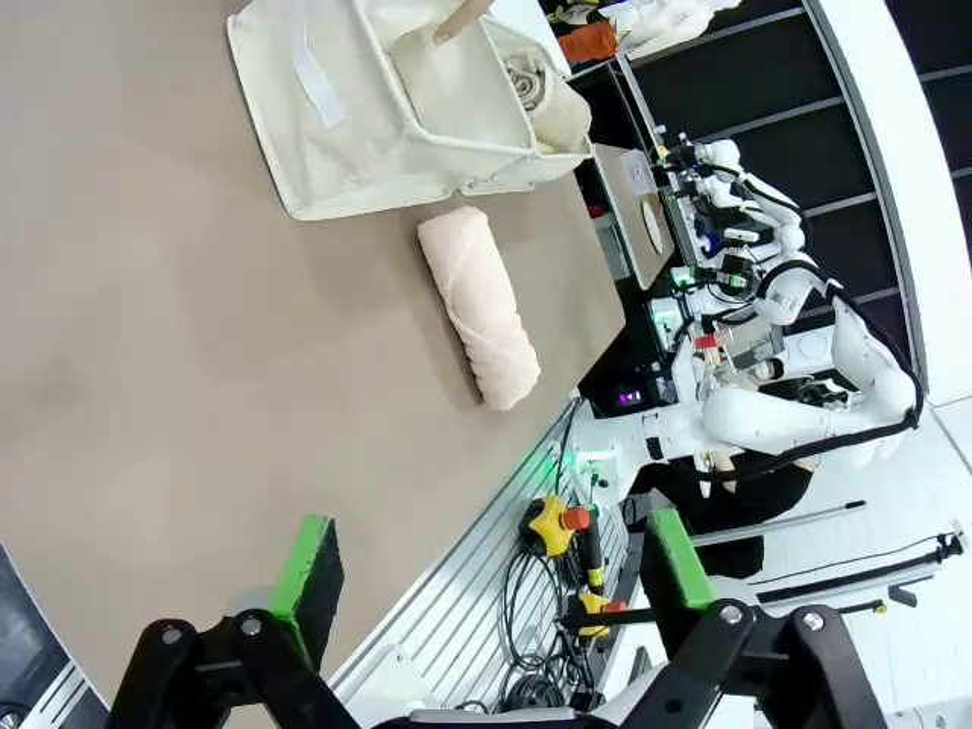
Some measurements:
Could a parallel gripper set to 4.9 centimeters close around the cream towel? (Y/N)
N.
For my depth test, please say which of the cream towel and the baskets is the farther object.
The cream towel.
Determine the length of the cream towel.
20.9 centimeters.
